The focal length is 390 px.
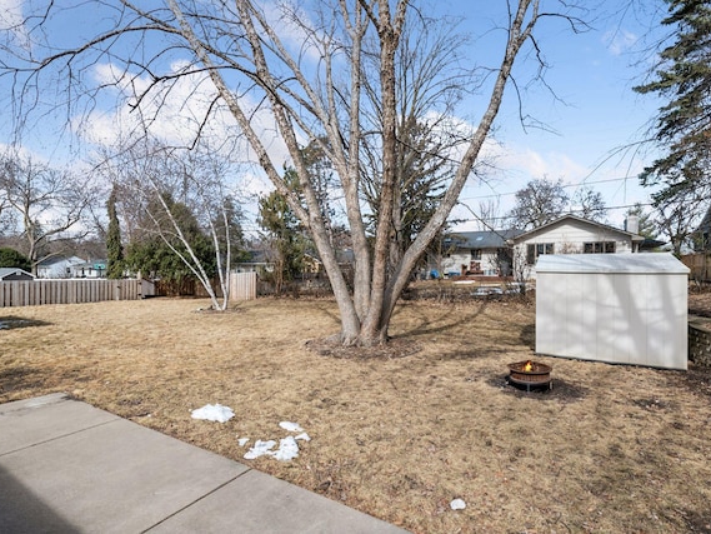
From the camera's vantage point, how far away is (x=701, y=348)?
5.23 meters

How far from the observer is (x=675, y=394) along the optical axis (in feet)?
13.2

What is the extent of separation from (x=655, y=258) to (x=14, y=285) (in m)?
19.3

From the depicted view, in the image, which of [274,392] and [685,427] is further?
[274,392]

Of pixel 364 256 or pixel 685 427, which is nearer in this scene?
pixel 685 427

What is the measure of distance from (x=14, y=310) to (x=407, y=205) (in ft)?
45.1

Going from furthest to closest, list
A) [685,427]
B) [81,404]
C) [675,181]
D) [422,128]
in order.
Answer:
1. [675,181]
2. [422,128]
3. [81,404]
4. [685,427]

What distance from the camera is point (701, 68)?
410 centimetres

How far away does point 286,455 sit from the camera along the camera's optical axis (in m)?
2.81

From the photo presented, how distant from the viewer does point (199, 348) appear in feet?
22.5

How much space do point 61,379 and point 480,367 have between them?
5.38 m

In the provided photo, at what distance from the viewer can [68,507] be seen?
7.18 ft

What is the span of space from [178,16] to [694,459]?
7787mm

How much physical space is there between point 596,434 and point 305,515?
7.93ft

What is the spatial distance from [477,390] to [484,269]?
29.9m

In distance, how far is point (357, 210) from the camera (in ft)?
21.1

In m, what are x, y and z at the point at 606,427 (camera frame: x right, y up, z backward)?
(2.13, -1.35, -3.21)

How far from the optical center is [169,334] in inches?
328

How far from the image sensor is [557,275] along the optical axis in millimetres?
5512

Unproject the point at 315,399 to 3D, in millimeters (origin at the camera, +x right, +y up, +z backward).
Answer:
(-410, -1374, -4033)

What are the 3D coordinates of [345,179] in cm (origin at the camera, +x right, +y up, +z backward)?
(-16, 146, -644)

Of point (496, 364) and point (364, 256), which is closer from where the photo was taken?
point (496, 364)

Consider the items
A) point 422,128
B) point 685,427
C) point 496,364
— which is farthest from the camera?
point 422,128
